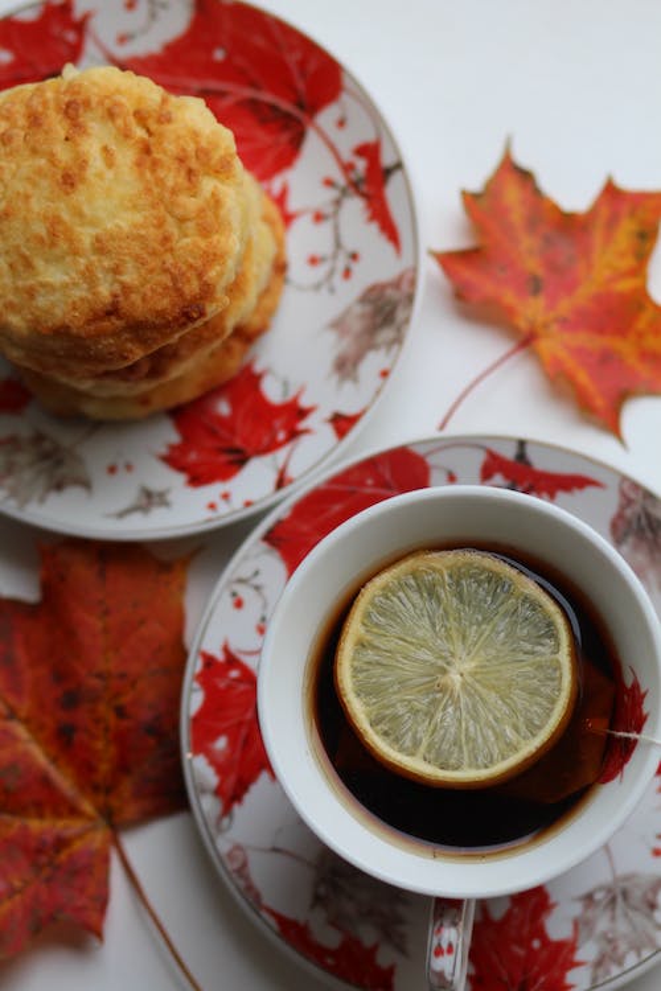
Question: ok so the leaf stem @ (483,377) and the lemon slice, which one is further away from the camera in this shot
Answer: The leaf stem.

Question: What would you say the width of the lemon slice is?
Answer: Approximately 5.3 cm.

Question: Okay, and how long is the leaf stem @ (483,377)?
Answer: Approximately 3.6 cm.

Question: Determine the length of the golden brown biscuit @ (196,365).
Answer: Approximately 6.8 cm.

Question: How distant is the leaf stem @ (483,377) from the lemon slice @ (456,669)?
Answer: Approximately 10.2 cm.

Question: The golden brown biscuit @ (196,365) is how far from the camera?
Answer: Approximately 45.9 cm.

